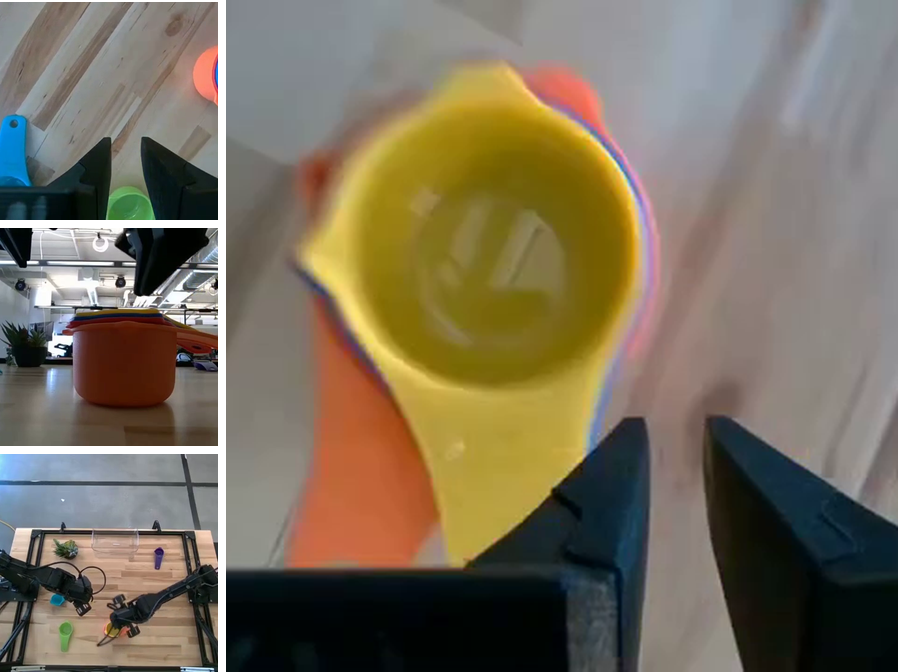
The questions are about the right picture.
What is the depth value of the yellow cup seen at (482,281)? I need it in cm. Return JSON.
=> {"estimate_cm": 19}
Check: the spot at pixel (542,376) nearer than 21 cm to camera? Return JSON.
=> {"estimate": true}
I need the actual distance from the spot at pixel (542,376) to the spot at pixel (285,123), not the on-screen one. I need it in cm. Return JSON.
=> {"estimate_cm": 12}
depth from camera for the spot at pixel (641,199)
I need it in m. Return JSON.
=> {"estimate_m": 0.21}
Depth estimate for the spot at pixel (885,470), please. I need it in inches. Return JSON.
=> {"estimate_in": 9}
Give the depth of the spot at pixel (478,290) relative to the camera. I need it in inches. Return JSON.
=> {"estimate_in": 8}
